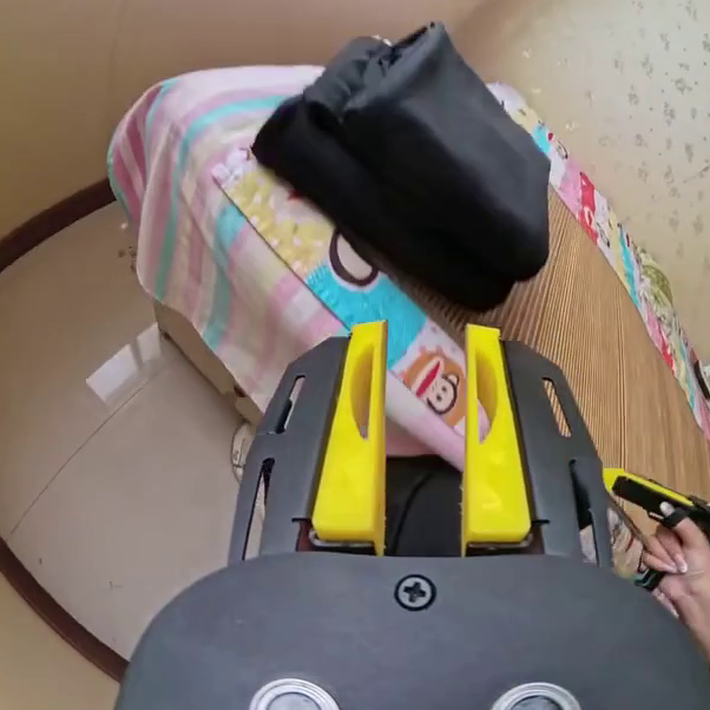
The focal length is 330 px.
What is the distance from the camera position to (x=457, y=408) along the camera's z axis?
0.322m

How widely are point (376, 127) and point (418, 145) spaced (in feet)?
0.137

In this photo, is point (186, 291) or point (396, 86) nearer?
point (396, 86)

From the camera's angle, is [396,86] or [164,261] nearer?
[396,86]

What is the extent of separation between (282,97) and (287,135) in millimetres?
169

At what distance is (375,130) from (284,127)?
0.096 m

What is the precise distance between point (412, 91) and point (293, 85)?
265 millimetres

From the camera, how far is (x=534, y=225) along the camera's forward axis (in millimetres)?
293

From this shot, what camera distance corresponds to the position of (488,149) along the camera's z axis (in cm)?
29.5

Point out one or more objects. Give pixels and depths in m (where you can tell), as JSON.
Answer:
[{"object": "patchwork quilt", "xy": [214, 229]}, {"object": "black long pants", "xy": [413, 164], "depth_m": 0.272}]

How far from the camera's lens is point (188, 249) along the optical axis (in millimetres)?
394

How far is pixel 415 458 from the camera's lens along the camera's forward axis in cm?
35.6

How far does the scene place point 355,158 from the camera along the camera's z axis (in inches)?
11.62

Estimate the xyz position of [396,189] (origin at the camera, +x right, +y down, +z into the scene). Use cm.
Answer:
(3.6, -16.1, 29.8)

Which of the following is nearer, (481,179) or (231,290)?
(481,179)

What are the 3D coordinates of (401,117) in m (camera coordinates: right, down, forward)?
(0.032, -0.213, 0.251)

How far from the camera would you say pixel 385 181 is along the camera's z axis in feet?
0.978

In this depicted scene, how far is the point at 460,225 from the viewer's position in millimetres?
291
